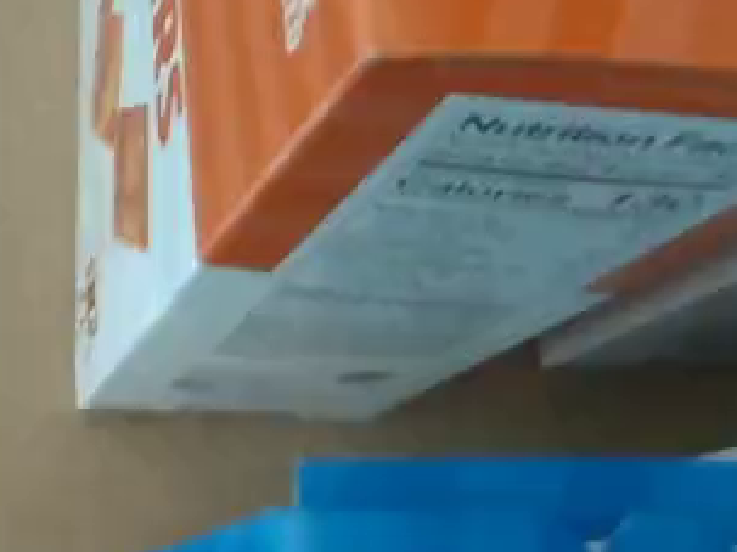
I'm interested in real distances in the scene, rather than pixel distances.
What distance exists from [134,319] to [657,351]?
0.455 ft

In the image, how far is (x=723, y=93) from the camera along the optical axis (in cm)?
15.8

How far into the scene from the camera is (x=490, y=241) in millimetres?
205

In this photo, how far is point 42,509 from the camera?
1.067ft

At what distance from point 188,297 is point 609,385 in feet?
0.529

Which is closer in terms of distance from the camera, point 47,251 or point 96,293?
point 96,293

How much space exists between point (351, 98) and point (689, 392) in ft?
0.783

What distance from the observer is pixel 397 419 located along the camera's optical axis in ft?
1.150

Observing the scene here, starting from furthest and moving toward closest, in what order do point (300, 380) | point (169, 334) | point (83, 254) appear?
point (83, 254) → point (300, 380) → point (169, 334)

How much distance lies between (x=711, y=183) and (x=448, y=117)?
0.041 m

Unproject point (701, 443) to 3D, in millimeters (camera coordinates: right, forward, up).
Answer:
(81, 371, -41)

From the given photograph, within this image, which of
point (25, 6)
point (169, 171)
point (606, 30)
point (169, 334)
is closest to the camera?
point (606, 30)

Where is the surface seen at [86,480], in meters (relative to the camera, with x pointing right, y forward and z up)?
(-0.064, 0.330, -0.046)

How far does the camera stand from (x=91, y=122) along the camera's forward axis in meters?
0.323

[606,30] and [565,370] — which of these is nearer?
[606,30]

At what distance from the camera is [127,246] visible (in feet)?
0.894

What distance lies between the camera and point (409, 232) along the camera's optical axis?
0.200 m

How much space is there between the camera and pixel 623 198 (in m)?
0.188

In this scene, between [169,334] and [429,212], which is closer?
[429,212]

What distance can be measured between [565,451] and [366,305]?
0.138 m

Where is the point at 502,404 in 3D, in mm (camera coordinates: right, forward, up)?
(32, 359, -31)

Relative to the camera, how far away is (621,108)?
6.28 inches

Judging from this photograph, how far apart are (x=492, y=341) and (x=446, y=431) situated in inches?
3.67
